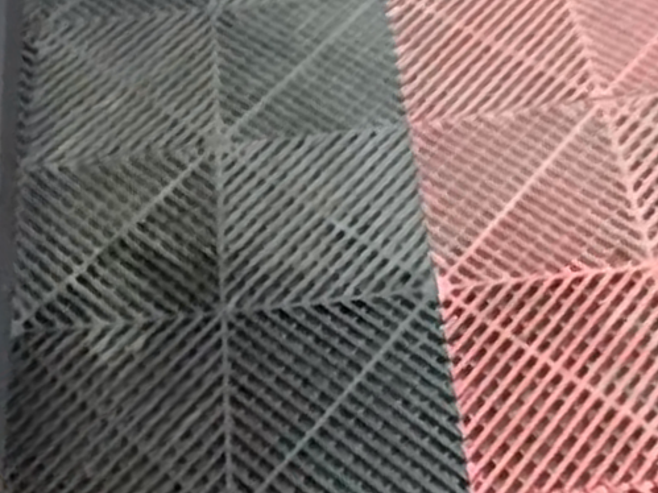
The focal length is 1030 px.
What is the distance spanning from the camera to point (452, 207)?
3.350 ft

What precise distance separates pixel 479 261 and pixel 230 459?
0.299 metres

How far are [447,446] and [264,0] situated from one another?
59.1cm

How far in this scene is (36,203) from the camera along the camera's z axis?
1055 mm

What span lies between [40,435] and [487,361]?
403 mm

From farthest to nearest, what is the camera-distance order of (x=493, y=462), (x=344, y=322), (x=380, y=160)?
(x=380, y=160), (x=344, y=322), (x=493, y=462)

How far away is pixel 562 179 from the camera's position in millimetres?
1036

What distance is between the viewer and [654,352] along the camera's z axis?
0.920 metres

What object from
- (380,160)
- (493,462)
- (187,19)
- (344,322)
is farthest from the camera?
(187,19)

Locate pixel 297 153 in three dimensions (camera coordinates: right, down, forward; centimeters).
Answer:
(-3.3, -9.7, 106.8)

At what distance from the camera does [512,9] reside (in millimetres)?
1175

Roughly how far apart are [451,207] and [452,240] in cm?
3.8

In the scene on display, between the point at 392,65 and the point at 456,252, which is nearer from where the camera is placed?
the point at 456,252

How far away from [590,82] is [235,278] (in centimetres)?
43.3

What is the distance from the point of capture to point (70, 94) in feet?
3.769

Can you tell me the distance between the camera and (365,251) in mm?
1006

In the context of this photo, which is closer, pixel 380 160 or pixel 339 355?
pixel 339 355

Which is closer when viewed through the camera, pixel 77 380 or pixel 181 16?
pixel 77 380

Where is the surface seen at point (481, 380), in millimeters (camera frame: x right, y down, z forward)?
(135, 117, 916)

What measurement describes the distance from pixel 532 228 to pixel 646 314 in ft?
0.448

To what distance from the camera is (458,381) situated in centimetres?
91.5

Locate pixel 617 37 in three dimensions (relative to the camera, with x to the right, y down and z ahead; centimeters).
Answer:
(32.2, -23.3, 114.7)

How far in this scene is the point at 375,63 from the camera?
114.0 centimetres
